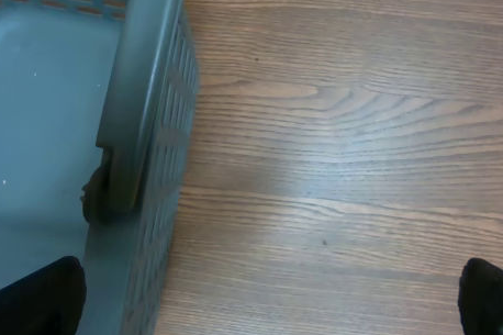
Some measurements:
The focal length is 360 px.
> Please give the three-axis offset from the jaws to the grey basket near (30, 18).
A. 26cm to the right, then 3cm down, then 34cm forward B. 26cm to the left, then 3cm up, then 34cm forward C. 26cm to the right, then 3cm up, then 34cm forward D. 26cm to the left, then 3cm down, then 34cm forward
B
